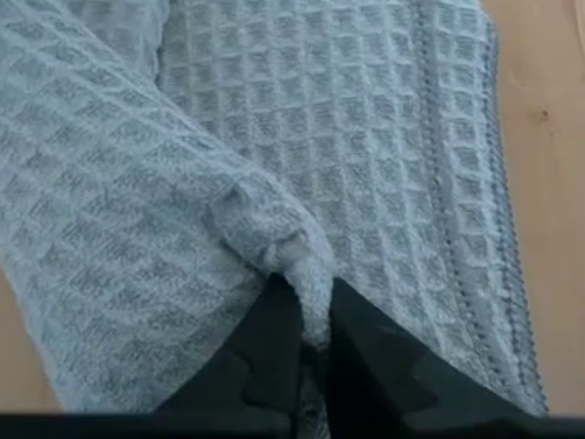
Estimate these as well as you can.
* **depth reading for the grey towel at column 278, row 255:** 10.3 centimeters
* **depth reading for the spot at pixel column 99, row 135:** 10.7 centimeters
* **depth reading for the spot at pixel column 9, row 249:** 10.2 centimeters
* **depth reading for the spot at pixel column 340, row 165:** 12.2 centimeters
